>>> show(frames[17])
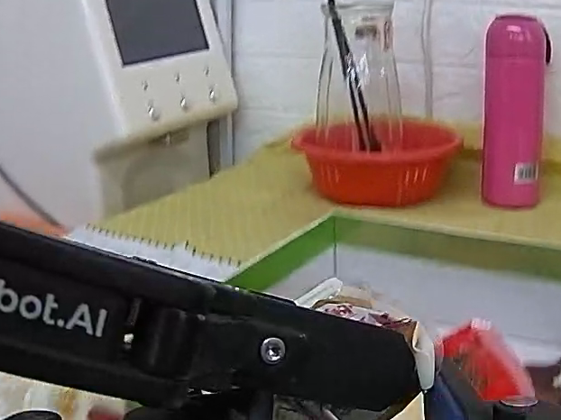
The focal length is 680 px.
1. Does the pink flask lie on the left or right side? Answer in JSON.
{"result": "right"}
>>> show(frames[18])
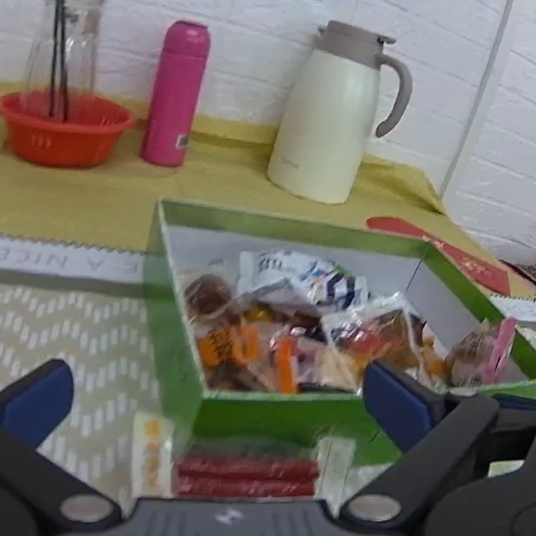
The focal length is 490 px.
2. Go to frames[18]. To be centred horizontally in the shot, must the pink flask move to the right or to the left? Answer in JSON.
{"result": "right"}
